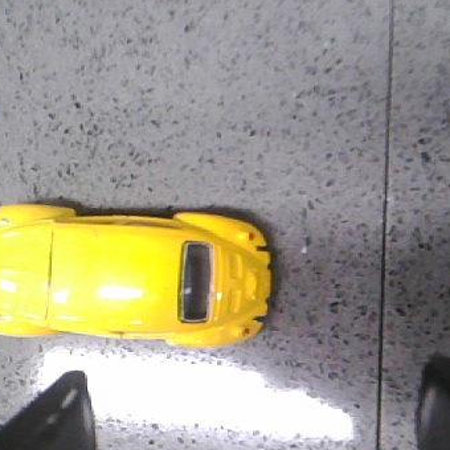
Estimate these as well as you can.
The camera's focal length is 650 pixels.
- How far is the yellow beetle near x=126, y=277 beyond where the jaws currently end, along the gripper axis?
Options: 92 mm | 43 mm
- 92 mm
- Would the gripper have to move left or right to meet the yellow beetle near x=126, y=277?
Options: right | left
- left
